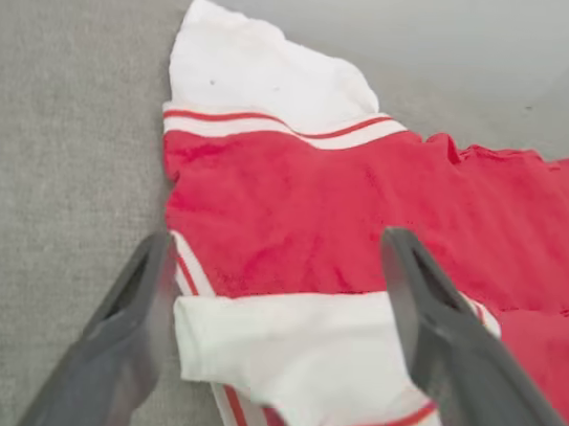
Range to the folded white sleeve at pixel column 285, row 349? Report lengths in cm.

Approximately 19.0 centimetres

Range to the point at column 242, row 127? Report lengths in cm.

Approximately 25.7 centimetres

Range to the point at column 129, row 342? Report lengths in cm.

Approximately 8.1 centimetres

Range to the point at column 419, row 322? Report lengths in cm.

Approximately 8.2 centimetres

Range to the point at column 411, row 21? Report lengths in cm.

Approximately 60.9 centimetres

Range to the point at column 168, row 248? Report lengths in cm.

Approximately 10.1 centimetres

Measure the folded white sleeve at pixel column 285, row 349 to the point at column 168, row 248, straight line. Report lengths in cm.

Approximately 10.1 centimetres

